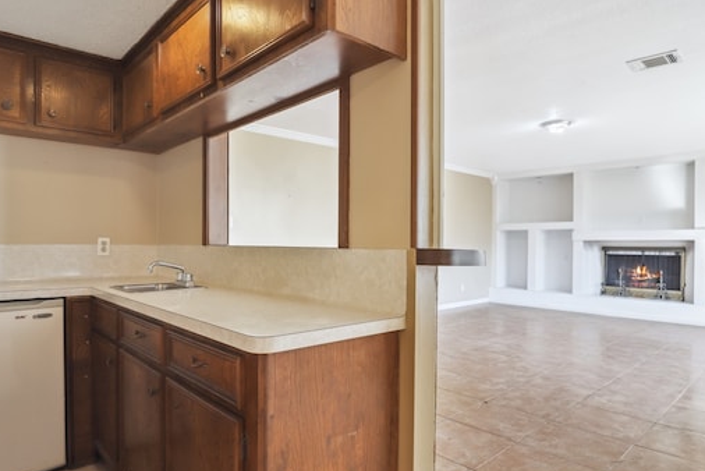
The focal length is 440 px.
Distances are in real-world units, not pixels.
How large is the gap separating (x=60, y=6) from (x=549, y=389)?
4042 mm

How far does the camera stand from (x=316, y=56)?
144 cm

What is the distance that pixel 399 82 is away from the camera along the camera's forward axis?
146 centimetres

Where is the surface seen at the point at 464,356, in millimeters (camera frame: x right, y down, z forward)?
(1116, 1217, 4515)

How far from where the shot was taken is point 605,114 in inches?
183

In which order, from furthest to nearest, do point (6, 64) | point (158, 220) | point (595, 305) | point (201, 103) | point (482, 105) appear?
point (595, 305) → point (482, 105) → point (158, 220) → point (6, 64) → point (201, 103)

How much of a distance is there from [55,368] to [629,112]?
526 cm

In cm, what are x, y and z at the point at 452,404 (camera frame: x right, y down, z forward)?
(69, 119, 314)

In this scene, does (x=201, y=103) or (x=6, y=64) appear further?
(x=6, y=64)

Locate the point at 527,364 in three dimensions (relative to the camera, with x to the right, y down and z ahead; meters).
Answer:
(1.63, 1.21, 4.25)

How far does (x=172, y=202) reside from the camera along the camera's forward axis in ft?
9.43

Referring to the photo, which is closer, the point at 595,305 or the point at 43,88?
the point at 43,88

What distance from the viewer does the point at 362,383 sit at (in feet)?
4.37

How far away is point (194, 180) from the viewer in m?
2.63

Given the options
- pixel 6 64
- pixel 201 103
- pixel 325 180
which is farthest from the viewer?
pixel 325 180

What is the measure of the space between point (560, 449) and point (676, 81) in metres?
3.05

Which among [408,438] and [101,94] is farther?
[101,94]

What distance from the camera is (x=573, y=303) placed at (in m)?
7.78

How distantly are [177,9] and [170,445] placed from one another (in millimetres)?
1892

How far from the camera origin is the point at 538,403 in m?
3.22

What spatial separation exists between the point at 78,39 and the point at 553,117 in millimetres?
4403

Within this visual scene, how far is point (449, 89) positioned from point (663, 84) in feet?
5.60

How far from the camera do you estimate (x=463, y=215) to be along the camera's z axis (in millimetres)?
7914
